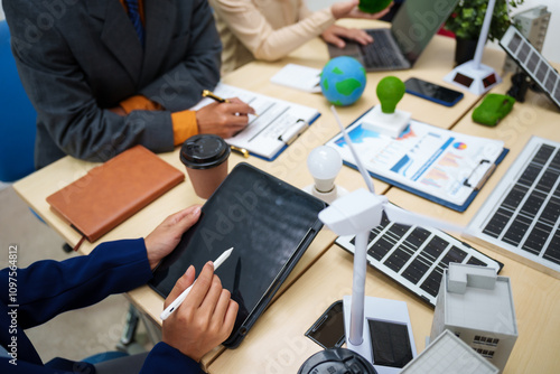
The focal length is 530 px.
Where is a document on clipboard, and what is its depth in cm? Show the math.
Position in the image: (426, 160)
Opposite edges: (327, 142), (491, 171)
Span in pixels = sqrt((491 - 327)**2 + (171 - 142)**2) = 167 px
Real span ~ 29.3 cm
Distance from the camera = focal length * real span / span in pixels = 530 * 29.3 / 167 = 93.0 cm
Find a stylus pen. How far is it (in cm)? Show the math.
Position in the image: (190, 287)
Opposite edges: (160, 317), (232, 248)
Span in pixels = sqrt((232 - 160)**2 + (317 - 248)**2) = 100 px
Real span ~ 12.5 cm
Distance from the camera = focal length * real span / span in pixels = 530 * 12.5 / 100 = 66.2 cm
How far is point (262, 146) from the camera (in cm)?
101.6
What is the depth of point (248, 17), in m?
1.328
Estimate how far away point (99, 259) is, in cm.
79.0
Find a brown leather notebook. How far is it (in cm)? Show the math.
Position in the image: (114, 192)
Opposite edges: (63, 216), (170, 165)
Span in pixels = sqrt((170 - 63)**2 + (216 - 165)**2) = 119 px
Real span ~ 20.6 cm
Distance from the camera = focal length * real span / span in pixels = 530 * 20.6 / 119 = 91.7 cm
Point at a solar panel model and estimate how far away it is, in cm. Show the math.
Position in the image: (416, 255)
Opposite edges: (335, 242), (501, 269)
Span in pixels = sqrt((501 - 335)**2 + (269 - 242)**2) = 168 px
Real span ~ 24.5 cm
Distance from the camera = focal length * real span / span in pixels = 530 * 24.5 / 168 = 77.3 cm
